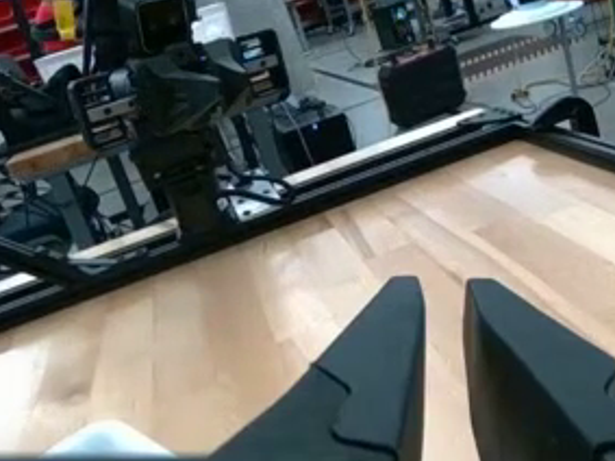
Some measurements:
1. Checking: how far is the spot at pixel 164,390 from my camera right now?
about 49.6 centimeters
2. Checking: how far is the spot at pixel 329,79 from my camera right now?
about 415.8 centimeters
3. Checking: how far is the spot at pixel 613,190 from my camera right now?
about 56.5 centimeters
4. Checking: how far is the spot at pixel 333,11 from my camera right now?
about 464.6 centimeters
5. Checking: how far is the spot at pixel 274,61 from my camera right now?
about 63.0 centimeters
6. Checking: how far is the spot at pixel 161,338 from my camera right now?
about 57.4 centimeters
